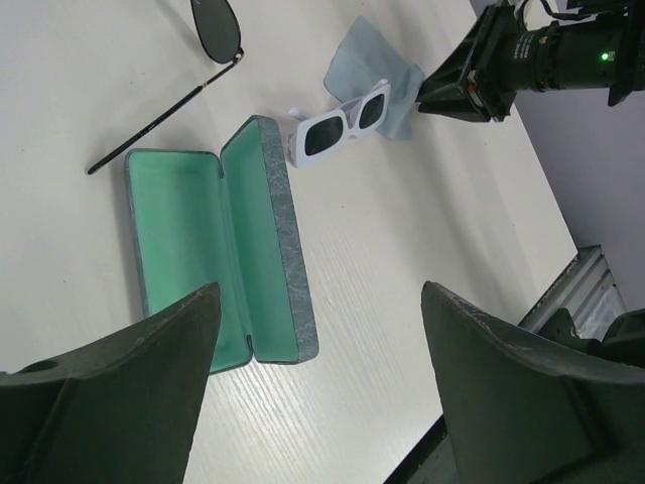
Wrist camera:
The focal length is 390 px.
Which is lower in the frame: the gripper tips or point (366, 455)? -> point (366, 455)
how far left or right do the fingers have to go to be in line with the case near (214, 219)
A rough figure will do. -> left 83mm
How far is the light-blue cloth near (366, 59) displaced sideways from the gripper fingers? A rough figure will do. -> right 49mm
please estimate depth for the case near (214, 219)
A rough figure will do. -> 301mm
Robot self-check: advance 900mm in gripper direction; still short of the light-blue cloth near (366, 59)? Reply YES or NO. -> NO
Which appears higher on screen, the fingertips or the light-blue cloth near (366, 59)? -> the light-blue cloth near (366, 59)
